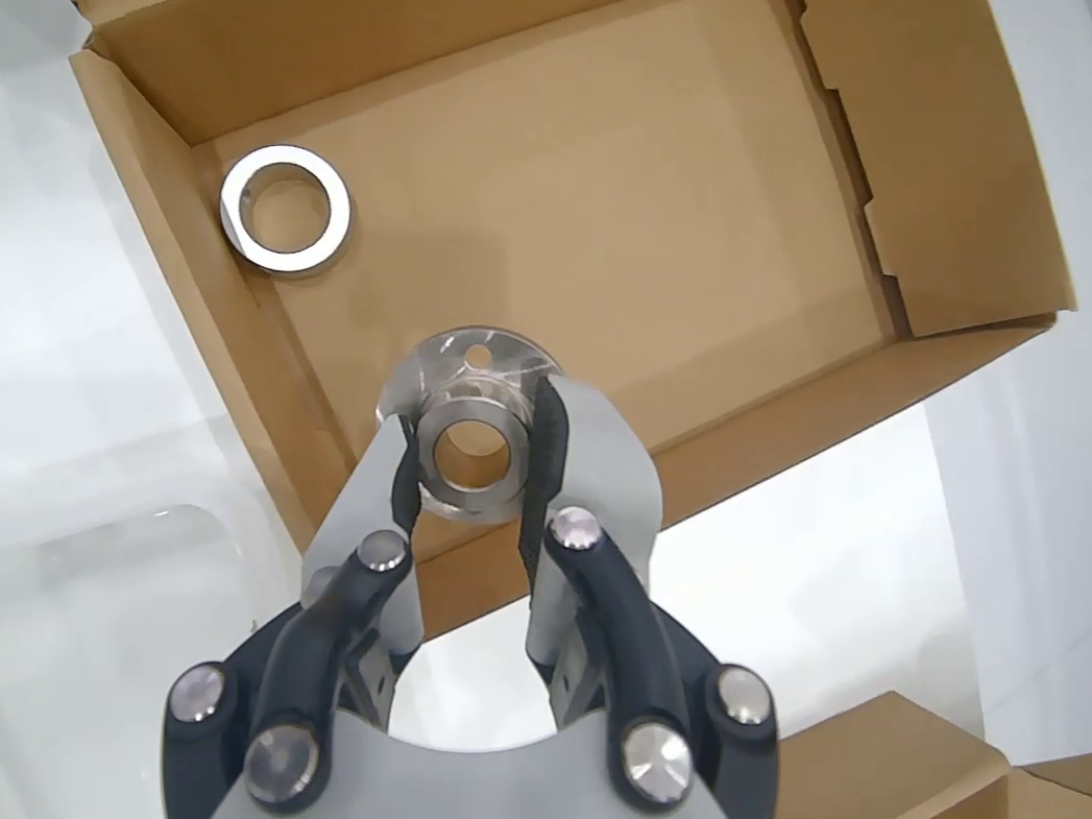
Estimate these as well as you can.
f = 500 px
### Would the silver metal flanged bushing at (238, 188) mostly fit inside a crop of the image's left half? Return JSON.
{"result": "yes"}

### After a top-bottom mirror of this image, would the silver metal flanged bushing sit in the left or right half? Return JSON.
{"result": "left"}

